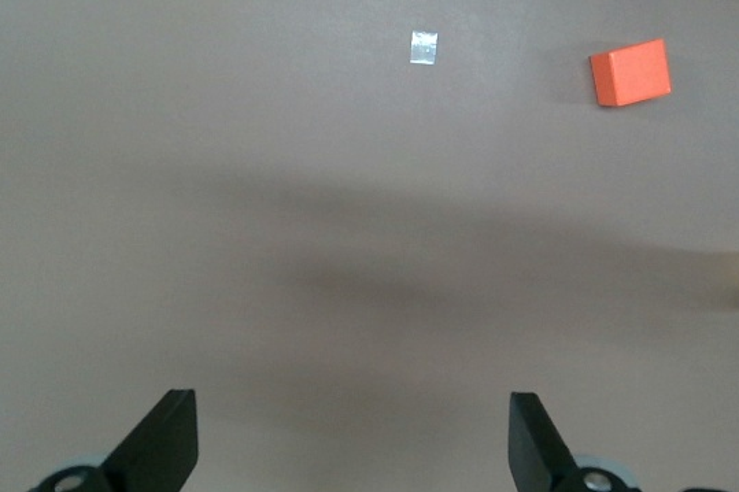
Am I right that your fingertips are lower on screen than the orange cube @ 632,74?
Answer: Yes.
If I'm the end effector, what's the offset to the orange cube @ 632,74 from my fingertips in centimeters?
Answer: Right 22.9 cm, up 15.0 cm, forward 32.4 cm.
